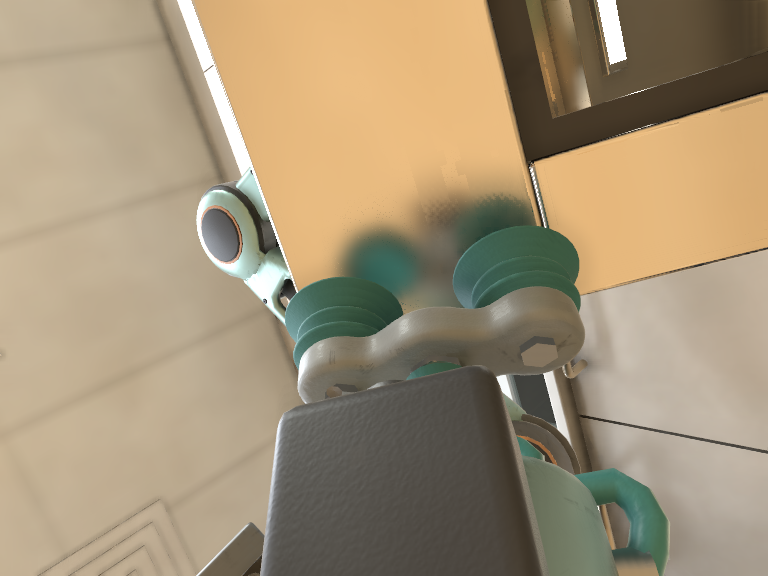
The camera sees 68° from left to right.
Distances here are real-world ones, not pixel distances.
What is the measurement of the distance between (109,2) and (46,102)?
49.4 centimetres

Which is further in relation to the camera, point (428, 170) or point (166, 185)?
point (166, 185)

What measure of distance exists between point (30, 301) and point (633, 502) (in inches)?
95.07

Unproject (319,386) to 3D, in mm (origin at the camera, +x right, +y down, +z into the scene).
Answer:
(-16, 24, 138)

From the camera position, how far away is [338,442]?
2.90 inches

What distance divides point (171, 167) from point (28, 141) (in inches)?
20.49

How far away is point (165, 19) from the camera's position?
2389mm

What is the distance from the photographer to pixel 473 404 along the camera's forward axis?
2.80 inches

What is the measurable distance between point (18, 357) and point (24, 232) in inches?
18.01

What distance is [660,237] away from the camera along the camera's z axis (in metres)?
0.17

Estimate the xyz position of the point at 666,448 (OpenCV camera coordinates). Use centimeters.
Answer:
(30.7, 17.5, 62.0)

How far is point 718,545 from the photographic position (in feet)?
2.03

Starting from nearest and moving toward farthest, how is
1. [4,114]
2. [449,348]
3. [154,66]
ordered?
[449,348], [4,114], [154,66]

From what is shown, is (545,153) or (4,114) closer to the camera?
(545,153)

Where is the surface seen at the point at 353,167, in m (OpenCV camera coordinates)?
(-0.010, -0.038, 0.178)

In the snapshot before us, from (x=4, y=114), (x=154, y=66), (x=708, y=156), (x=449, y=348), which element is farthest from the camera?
(x=154, y=66)

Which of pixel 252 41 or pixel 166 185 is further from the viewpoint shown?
pixel 166 185

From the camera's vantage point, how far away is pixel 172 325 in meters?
2.43

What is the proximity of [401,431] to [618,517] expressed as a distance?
75.3 centimetres

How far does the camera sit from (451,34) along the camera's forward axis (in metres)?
0.16

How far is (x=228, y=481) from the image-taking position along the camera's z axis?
258.4cm

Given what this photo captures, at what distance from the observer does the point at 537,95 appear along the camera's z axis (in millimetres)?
168
